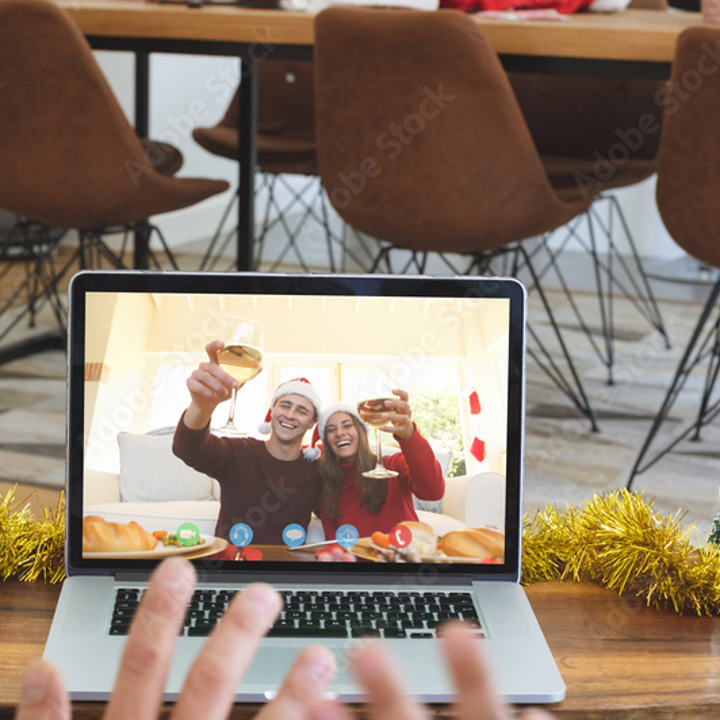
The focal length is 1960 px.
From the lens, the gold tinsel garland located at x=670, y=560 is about 154 centimeters away.
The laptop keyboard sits 148 centimeters from the camera.
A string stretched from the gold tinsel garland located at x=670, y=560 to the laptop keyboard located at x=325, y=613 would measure 28 centimeters.
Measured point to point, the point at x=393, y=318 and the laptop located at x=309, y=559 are 20 centimeters apart.
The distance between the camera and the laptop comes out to 155 centimeters.
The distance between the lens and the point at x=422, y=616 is 148 centimeters.
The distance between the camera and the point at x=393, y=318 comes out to 158 centimeters.
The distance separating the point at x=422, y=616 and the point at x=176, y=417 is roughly 25 centimeters.
